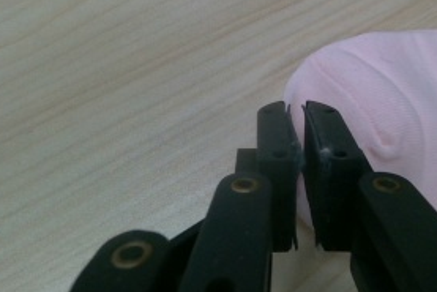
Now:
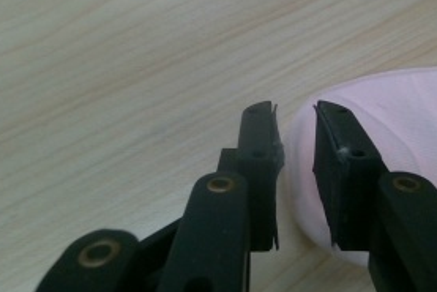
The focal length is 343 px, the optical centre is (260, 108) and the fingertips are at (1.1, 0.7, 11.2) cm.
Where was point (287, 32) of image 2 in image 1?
[293, 24]
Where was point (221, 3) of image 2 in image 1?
out of view
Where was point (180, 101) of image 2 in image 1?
[177, 103]
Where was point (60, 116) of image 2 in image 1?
[46, 121]
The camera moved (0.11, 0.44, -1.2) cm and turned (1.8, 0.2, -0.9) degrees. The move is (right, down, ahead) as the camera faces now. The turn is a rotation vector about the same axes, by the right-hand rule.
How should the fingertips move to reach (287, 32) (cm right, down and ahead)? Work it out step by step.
Match in image 1: (293, 24)
Lens distortion: small
With the camera's turn undone = (293, 24) rotated by (-1.8, -0.2, 0.9) degrees = (293, 36)
Disparity in x = 293 - 287 = 6 px, too small to triangulate
Estimated depth ≈ 15.9 cm
Right of the camera = (x - centre x) * depth / focal length = (287 - 260) * 15.9 / 343 = 1.3 cm
Down from the camera = (y - centre y) * depth / focal length = (32 - 108) * 15.9 / 343 = -3.5 cm
Offset = (right, down, depth) - fingertips = (1.3, -3.5, 15.9) - (1.1, 0.7, 11.2) = (0.2, -4.2, 4.7) cm
Would closing now pinch that exact spot? no
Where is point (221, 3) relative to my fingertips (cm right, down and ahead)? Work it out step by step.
Match in image 1: out of view, so can't triangulate
Estimated depth ≈ 16.3 cm
Right of the camera = (x - centre x) * depth / focal length = (221 - 260) * 16.3 / 343 = -1.9 cm
Down from the camera = (y - centre y) * depth / focal length = (3 - 108) * 16.3 / 343 = -5.0 cm
Offset = (right, down, depth) - fingertips = (-1.9, -5.0, 16.3) - (1.1, 0.7, 11.2) = (-3.0, -5.7, 5.1) cm
Would closing now pinch that exact spot? no
